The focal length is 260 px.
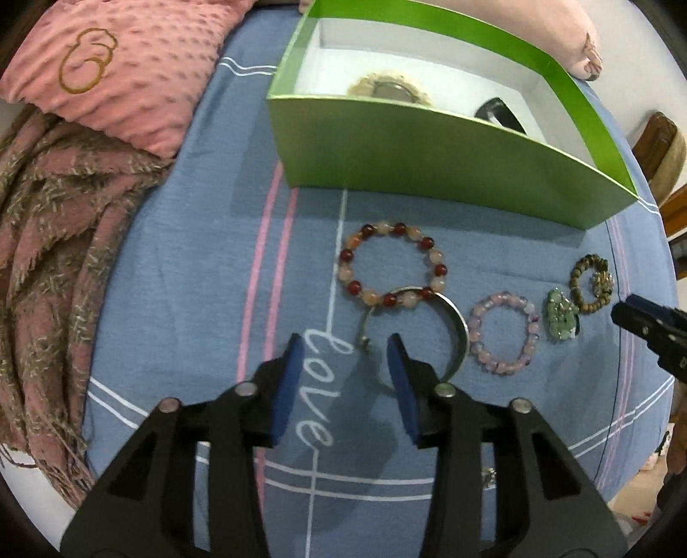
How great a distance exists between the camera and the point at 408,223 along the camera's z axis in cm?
15.8

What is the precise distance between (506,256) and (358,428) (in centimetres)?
14.5

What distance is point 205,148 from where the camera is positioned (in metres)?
0.164

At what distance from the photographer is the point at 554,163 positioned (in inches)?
4.08

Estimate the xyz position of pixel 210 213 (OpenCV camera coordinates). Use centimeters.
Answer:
(-8.6, -3.9, 15.2)

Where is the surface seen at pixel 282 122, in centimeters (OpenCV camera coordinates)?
(-2.8, -6.8, 10.4)

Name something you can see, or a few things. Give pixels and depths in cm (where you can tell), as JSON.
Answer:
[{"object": "brown fringed throw", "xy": [56, 240]}, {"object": "red-and-peach bead bracelet", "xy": [393, 264]}, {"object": "green charm", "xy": [560, 317], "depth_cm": 13.9}, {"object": "green box", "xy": [429, 150], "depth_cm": 11.8}, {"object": "pink bead bracelet", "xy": [505, 332]}, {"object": "silver bangle", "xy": [454, 330]}]

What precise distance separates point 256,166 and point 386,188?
0.089 meters

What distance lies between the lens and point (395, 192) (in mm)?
162

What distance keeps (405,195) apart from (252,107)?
14.6 cm

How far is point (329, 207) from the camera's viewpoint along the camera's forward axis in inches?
6.20

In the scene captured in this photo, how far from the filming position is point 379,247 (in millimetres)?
153

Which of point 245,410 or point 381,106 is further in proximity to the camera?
point 381,106

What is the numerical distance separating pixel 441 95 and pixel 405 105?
0.156 m

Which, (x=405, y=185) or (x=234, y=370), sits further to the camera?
(x=405, y=185)

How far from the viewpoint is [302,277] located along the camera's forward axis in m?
0.145

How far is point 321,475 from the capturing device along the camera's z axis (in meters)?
0.116
